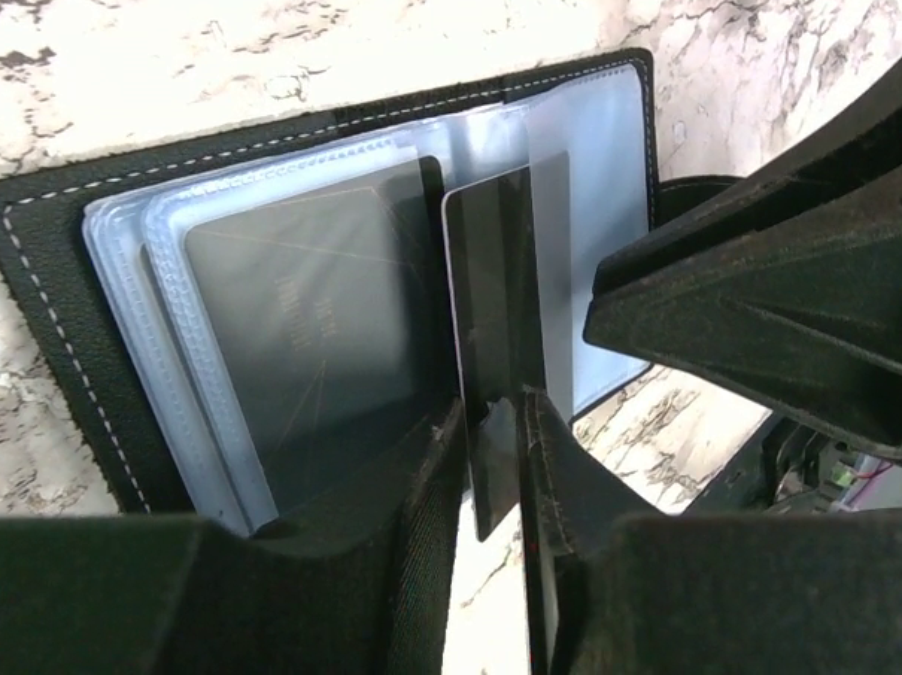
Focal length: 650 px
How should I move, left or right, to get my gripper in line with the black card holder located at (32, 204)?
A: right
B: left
B
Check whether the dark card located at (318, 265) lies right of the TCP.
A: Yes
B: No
B
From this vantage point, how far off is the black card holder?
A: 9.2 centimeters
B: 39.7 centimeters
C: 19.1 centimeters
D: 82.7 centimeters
A
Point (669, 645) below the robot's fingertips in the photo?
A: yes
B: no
A
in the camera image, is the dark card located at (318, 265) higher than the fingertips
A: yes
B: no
A
